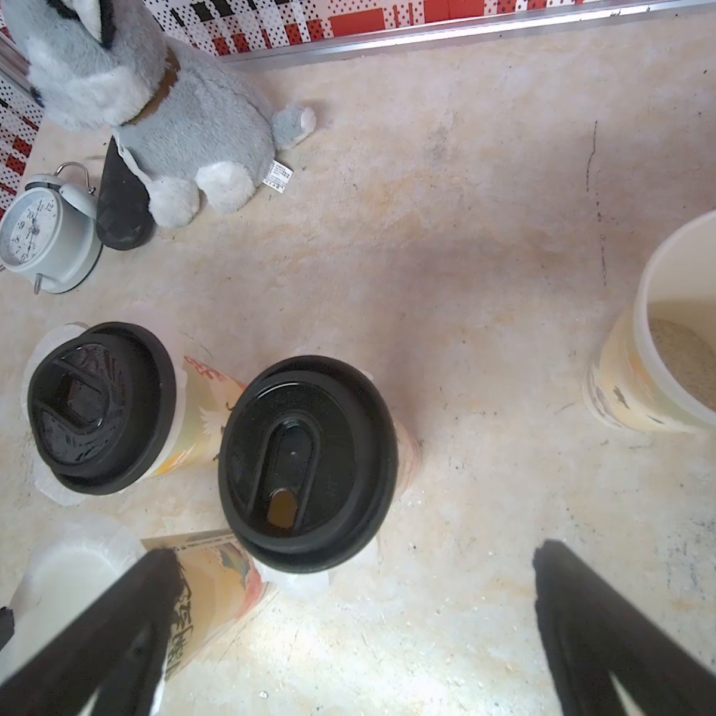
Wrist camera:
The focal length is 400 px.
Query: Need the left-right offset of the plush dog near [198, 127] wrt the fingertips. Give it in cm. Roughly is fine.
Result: 15 cm to the left to line up with the plush dog near [198, 127].
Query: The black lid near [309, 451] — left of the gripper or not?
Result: yes
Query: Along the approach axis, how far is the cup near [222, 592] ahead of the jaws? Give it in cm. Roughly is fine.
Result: 11 cm in the pointing direction.
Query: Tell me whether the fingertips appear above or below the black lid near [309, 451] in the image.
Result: The fingertips appear below the black lid near [309, 451] in the image.
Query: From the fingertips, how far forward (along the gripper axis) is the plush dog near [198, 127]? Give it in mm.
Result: 362 mm from the fingertips.
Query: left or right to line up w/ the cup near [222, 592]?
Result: Should be left.
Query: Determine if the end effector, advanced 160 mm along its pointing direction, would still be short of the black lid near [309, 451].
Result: no
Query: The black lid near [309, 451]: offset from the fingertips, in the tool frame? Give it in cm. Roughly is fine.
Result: In the end effector's own frame, reaching the black lid near [309, 451] takes a move of 2 cm to the left, 3 cm down and 8 cm forward.
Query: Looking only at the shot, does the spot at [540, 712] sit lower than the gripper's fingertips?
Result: Yes.
